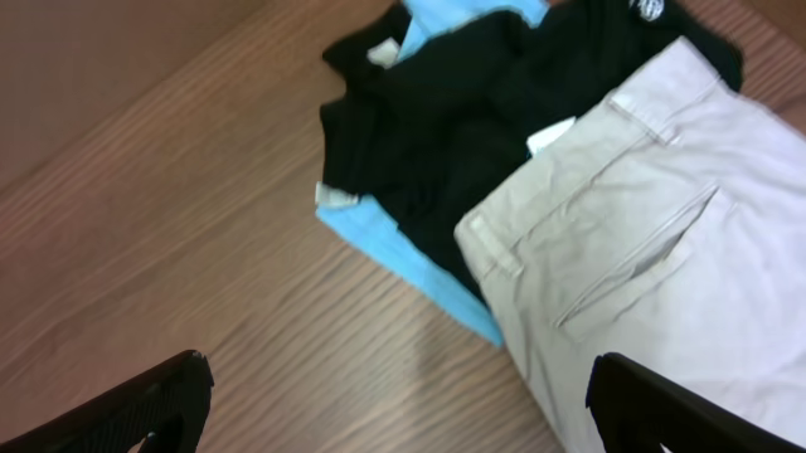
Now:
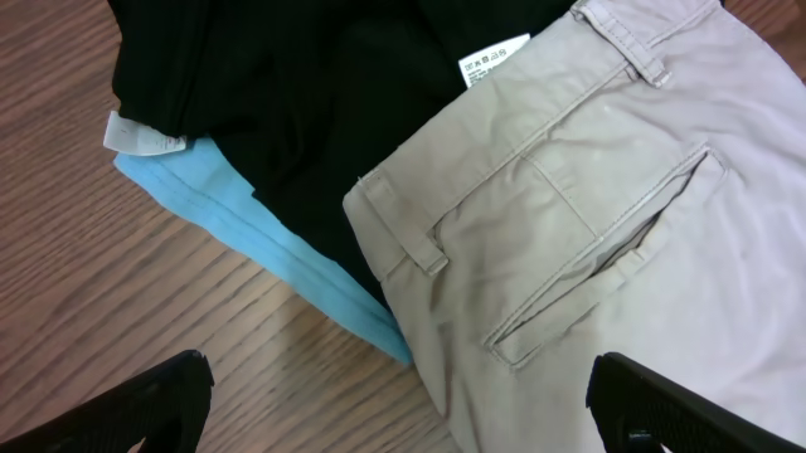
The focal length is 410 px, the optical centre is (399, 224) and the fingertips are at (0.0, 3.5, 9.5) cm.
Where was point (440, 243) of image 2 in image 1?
[519, 256]
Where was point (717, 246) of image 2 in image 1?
[738, 257]
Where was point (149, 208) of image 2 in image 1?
[333, 239]
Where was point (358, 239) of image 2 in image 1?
[463, 254]
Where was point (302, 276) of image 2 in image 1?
[427, 282]
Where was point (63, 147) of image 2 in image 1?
[288, 205]
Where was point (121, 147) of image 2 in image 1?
[323, 203]
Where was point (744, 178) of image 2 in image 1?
[754, 206]
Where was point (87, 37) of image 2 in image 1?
[301, 141]
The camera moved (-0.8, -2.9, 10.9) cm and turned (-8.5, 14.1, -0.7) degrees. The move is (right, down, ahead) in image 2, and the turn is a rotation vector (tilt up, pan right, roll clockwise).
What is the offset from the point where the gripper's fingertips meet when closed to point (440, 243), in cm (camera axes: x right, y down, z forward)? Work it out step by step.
Same point in image 1: (519, 256)
Lens distortion: small
Corrected for the turn = (519, 256) rotated by (8.5, -14.1, 0.7) degrees = (415, 196)
Disparity in y = 196 - 243 = -47 px
Pixels from centre = 196 - 224 = -28 px
Depth = (focal length * move down - pixels from centre * move ahead) / disparity = (410 * (-2.9) - (-28) * 10.9) / (-47) = (-1189 - (-305.2)) / (-47) = -883.8 / (-47) = 18.8 cm
Right of the camera = (x - centre x) * depth / focal length = (440 - 399) * 18.8 / 410 = 1.9 cm
Down from the camera = (y - centre y) * depth / focal length = (243 - 224) * 18.8 / 410 = 0.9 cm
From the fingertips = (right, down, depth) - fingertips = (1.9, 0.9, 18.8) - (0.0, 3.5, 9.5) = (1.9, -2.6, 9.3) cm
Is that point where the fingertips would close? no
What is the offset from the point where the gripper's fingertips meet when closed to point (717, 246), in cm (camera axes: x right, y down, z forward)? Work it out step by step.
Same point in image 1: (738, 257)
Lens distortion: small
Corrected for the turn = (738, 257) rotated by (8.5, -14.1, 0.7) degrees = (594, 198)
Disparity in x = 594 - 717 = -123 px
Pixels from centre = 594 - 399 = 195 px
Depth = (focal length * move right - pixels from centre * move ahead) / disparity = (410 * (-0.8) - 195 * 10.9) / (-123) = (-328 - 2125.5) / (-123) = -2453.5 / (-123) = 19.9 cm
Right of the camera: about 15.6 cm
Down from the camera: about 1.0 cm
From the fingertips = (right, down, depth) - fingertips = (15.6, 1.0, 19.9) - (0.0, 3.5, 9.5) = (15.6, -2.5, 10.4) cm
Is that point where the fingertips would close? no
